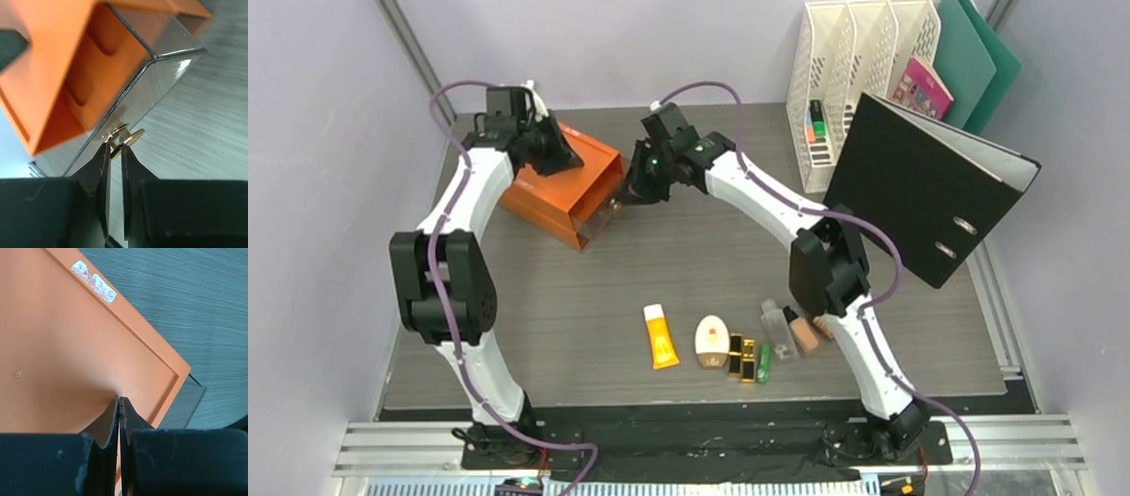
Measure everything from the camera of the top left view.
(1) I'd like the distance from the camera to pixel [171, 123].
Solution: Close to 251 mm.
(2) nearer the camera? pixel [206, 80] or pixel [151, 29]
Solution: Going with pixel [151, 29].
(3) Tell me how far into the scene pixel [112, 26] sits, measured from the camera.
Solution: It's 167 mm away.
(4) From where the camera is, is pixel [210, 32] the more distant one compared to pixel [197, 137]? Reply YES or NO.
Solution: NO
(5) In this picture, how far from the camera is pixel [152, 15]?
Solution: Maybe 117 mm.
(6) Pixel [197, 137] and pixel [151, 29]: distance?
Solution: Roughly 159 mm.
